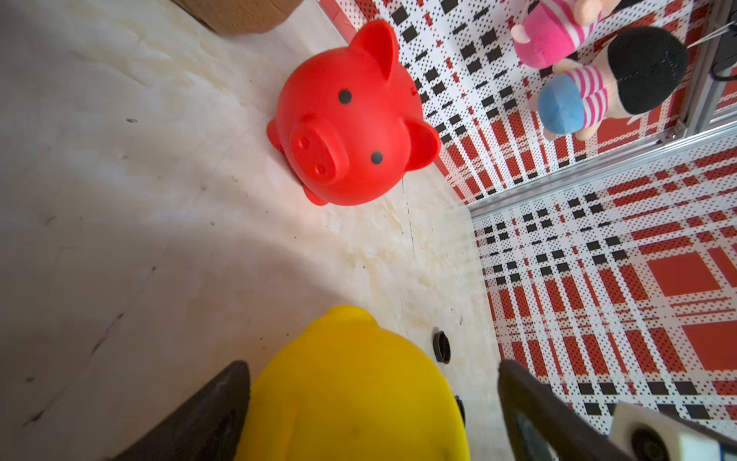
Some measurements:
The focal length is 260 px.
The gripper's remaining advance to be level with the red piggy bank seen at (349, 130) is 98 mm.
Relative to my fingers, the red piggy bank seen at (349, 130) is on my left.
